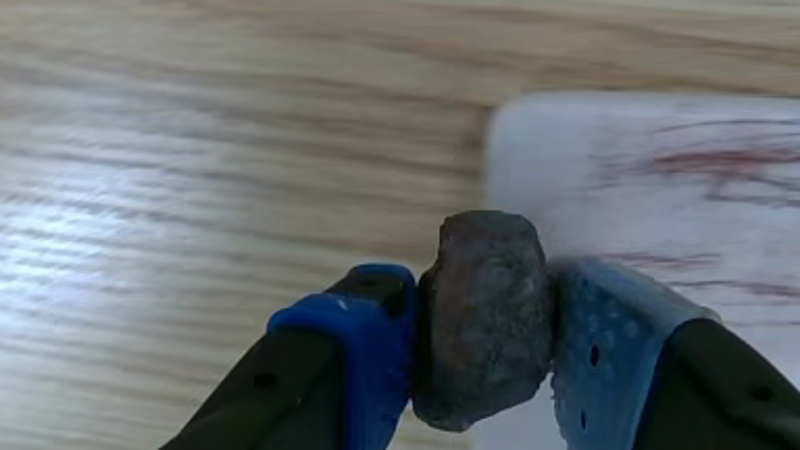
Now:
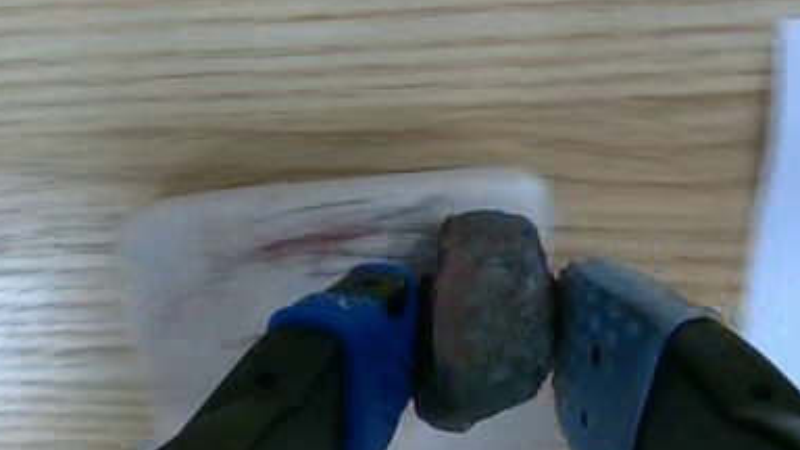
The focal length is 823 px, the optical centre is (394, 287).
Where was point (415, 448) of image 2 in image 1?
hidden
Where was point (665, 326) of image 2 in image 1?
on the gripper
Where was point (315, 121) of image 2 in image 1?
[679, 34]
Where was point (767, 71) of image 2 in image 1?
out of view
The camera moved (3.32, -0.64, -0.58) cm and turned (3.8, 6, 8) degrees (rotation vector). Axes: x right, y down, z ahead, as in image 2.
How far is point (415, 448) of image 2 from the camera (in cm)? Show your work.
Match in image 1: hidden, so can't triangulate
Depth ≈ 12.7 cm
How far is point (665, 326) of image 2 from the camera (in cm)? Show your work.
Match in image 1: it moves with the camera, so can't triangulate
Depth ≈ 10.4 cm
